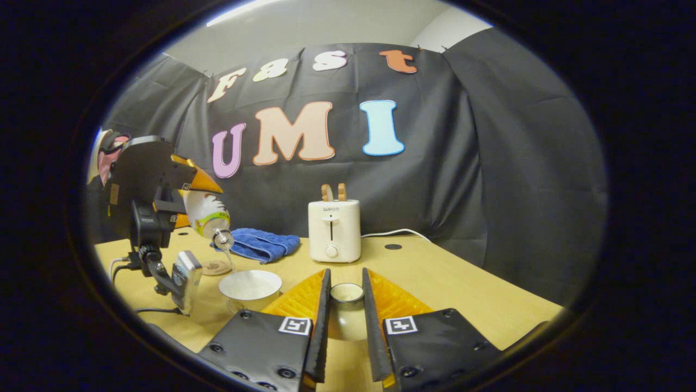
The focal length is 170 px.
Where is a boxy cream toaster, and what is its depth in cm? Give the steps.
Location: (332, 214)
Opposite edges: (308, 224), (359, 222)
Size in pixels = sqrt((359 - 308)^2 + (224 - 222)^2) = 51 px
Physical size: about 12.4 cm
Distance = focal length * physical size / size in pixels = 170 * 12.4 / 51 = 41.3 cm
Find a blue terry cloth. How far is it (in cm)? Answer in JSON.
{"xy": [259, 245], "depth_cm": 42.1}
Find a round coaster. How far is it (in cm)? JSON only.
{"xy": [216, 267], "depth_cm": 29.1}
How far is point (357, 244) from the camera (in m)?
0.414
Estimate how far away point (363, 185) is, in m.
0.681
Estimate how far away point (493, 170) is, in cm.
47.8
